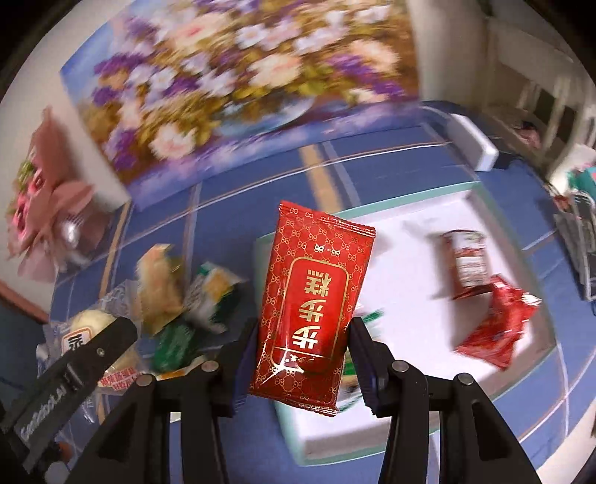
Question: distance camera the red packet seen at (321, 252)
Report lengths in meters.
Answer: 0.12

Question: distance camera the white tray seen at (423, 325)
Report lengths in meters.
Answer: 0.19

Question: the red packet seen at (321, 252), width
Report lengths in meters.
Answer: 0.05

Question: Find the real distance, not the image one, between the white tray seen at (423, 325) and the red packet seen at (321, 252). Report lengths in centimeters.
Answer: 15

